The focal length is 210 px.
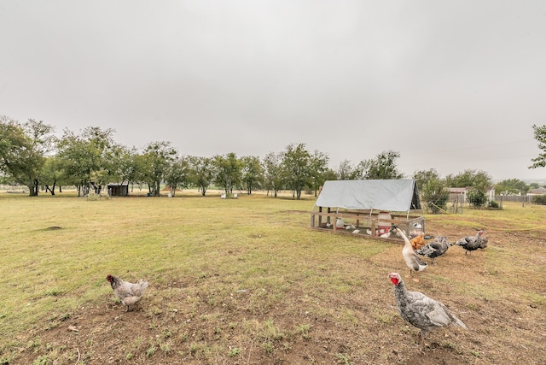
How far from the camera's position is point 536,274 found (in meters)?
5.95

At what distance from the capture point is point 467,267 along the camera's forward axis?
642cm

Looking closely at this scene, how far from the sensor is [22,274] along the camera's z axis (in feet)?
18.3

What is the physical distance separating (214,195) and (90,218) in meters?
39.9

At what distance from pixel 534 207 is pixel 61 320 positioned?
49.7m

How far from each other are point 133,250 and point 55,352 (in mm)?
5068

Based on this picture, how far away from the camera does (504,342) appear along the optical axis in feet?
10.8

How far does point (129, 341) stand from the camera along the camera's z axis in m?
3.27

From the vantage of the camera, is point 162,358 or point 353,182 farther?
point 353,182

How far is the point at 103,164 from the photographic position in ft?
127

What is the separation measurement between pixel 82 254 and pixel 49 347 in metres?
5.23

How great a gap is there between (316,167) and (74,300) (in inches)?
1783

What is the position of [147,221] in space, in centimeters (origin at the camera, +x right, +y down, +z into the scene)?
(-816, 255, 1388)

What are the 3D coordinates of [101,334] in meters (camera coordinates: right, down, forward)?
(-2.75, 2.43, 3.42)

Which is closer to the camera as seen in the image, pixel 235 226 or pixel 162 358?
pixel 162 358

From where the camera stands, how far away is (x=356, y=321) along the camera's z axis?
12.3 ft

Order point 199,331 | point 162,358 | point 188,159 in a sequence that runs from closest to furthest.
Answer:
point 162,358 → point 199,331 → point 188,159

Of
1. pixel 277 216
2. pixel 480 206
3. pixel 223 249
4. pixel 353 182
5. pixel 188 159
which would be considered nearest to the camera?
pixel 223 249

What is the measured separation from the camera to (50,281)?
524cm

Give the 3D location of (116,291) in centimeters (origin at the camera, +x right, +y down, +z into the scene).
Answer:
(-288, 201, 393)

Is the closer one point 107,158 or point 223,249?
point 223,249

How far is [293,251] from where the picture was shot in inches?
308

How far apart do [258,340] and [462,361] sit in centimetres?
287
